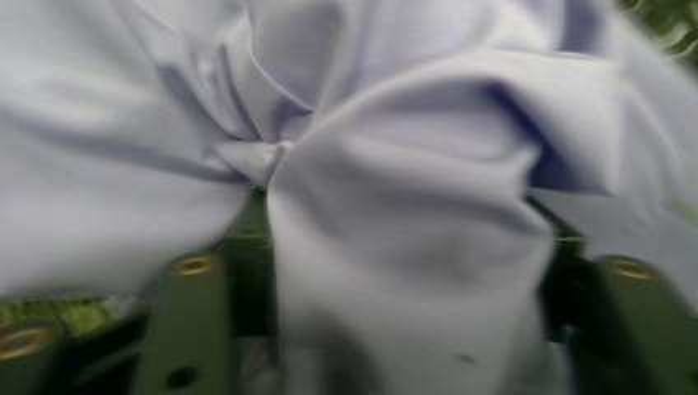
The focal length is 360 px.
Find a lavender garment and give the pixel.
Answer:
(148, 124)

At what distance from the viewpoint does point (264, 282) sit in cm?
8.4
